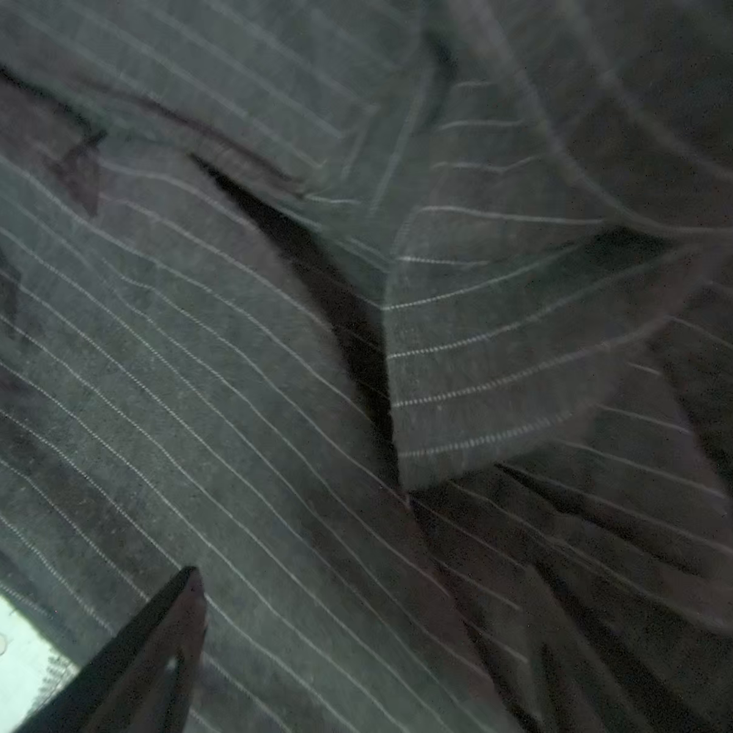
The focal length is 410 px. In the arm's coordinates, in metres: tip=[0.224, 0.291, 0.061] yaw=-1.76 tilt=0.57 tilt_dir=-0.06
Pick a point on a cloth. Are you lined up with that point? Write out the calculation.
Cloth: at (441, 316)
Spot straight below the gripper: (368, 537)
Gap right in the image ≈ 0.022 m
Gap up in the image ≈ 0.063 m
Image right, in the arm's axes = (cos(yaw), sin(yaw)) = (cos(-1.76), sin(-1.76)) = (-0.188, -0.982)
Image up, in the arm's axes = (-sin(yaw), cos(yaw)) = (0.982, -0.188)
Move = gap right × image right + gap up × image up = 0.022 × (-0.188, -0.982) + 0.063 × (0.982, -0.188) = (0.058, -0.033) m
Goal = tip + move = (0.224, 0.291) + (0.058, -0.033) = (0.282, 0.258) m
Distance to move = √(0.058² + (-0.033)²) = 0.067 m
Lined up (within 0.02 m)? 0.067 ≥ 0.02, so no
